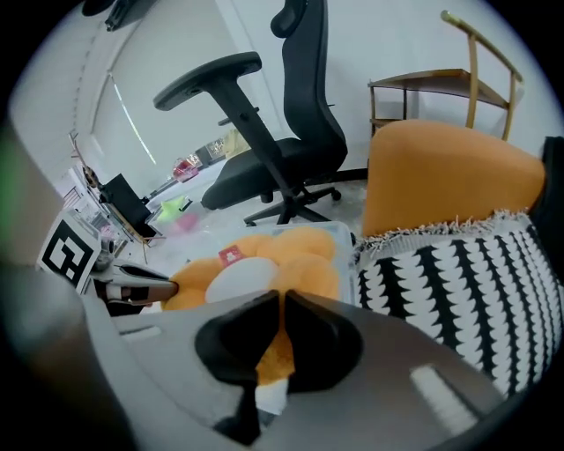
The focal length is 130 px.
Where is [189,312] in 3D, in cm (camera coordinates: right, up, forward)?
(-5.4, -5.0, 5.9)

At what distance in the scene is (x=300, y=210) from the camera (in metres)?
0.656

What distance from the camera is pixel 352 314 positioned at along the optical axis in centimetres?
6.2

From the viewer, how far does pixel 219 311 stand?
0.212ft

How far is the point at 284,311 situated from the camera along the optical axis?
0.099 m

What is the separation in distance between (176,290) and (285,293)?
17.5 centimetres

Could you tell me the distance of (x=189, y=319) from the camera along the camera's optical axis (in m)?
0.052

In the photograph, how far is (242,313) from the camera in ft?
0.212

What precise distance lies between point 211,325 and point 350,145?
0.972m

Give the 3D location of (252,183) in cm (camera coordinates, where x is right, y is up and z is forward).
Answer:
(-9.9, 13.1, 41.3)

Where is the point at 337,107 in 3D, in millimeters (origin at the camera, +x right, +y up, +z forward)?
(302, 663, 580)

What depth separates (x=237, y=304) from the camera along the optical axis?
2.93 inches

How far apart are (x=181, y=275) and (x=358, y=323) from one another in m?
0.223

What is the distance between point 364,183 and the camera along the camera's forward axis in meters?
0.855

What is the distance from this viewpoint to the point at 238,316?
0.061 m
